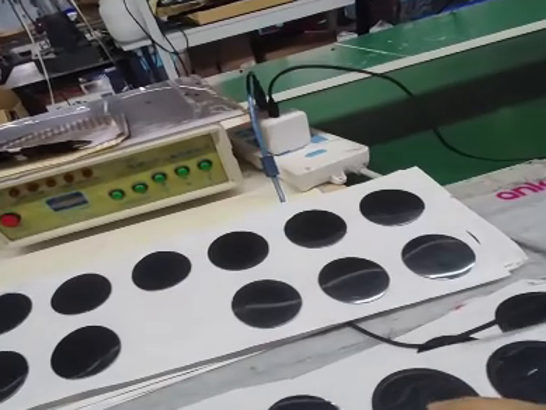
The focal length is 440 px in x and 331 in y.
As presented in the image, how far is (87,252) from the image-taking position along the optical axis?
15.18 inches

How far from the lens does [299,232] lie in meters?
0.357

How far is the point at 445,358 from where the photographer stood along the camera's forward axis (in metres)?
0.255

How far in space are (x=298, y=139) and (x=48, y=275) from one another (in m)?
0.295

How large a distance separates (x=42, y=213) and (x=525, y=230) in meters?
0.420

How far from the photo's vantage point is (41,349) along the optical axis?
289mm

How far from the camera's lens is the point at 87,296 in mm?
326

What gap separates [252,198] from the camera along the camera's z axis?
1.371 ft

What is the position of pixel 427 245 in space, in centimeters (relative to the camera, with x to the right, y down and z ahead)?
(11.5, 4.2, 33.7)

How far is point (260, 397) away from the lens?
23.4 centimetres

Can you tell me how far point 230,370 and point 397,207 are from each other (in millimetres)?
212

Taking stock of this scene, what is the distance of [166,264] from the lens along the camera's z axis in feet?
1.130

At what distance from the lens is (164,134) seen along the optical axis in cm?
39.8

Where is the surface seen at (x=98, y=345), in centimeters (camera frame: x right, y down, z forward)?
(-12.3, 13.0, 28.6)

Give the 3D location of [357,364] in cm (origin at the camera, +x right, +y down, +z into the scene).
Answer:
(5.1, 12.9, 26.0)
